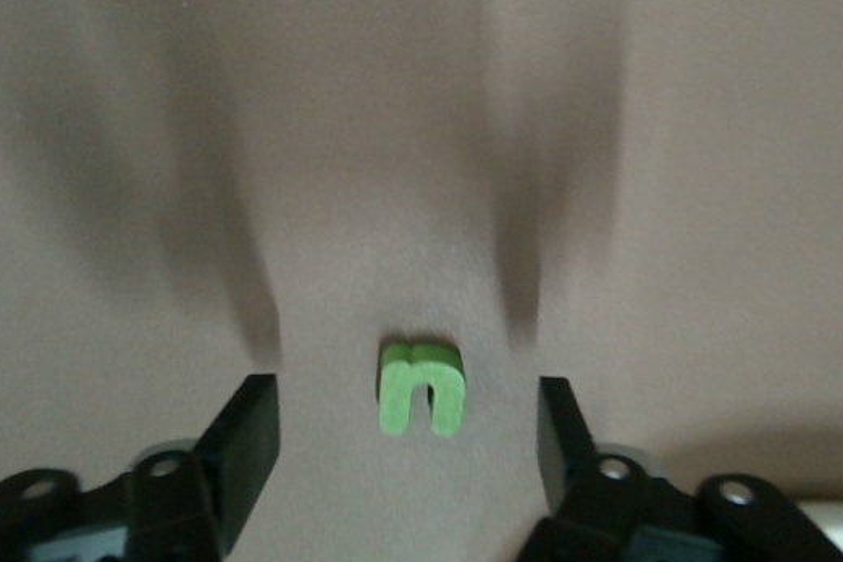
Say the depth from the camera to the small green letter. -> 0.167 m
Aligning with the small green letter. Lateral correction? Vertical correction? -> Right 0.005 m and up 0.015 m
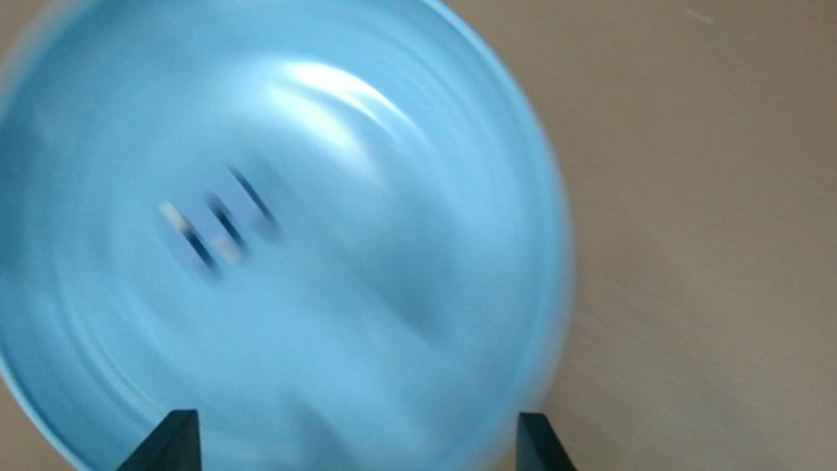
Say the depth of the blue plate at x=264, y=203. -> 0.193 m
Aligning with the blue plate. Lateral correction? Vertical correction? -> Left 0.035 m and up 0.072 m
